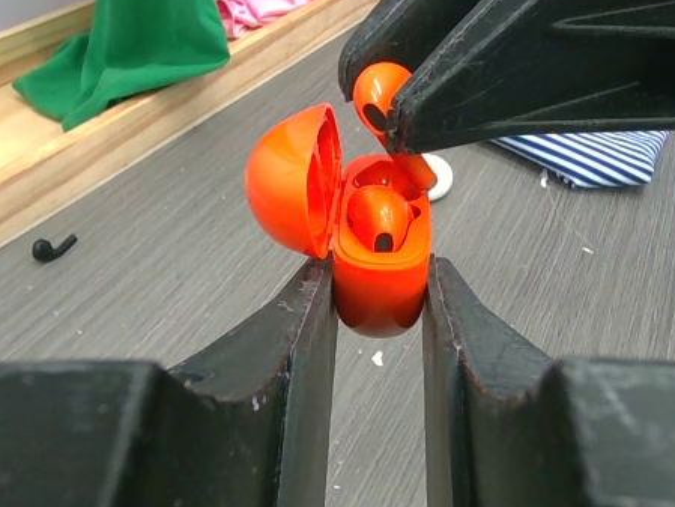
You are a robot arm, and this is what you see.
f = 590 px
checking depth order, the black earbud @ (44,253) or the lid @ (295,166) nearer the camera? The lid, it seems.
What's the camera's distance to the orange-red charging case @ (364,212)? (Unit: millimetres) Around 120 millimetres.
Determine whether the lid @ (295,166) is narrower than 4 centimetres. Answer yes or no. Yes.
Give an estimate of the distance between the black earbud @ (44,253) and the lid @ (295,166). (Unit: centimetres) About 39 centimetres, straight-line.
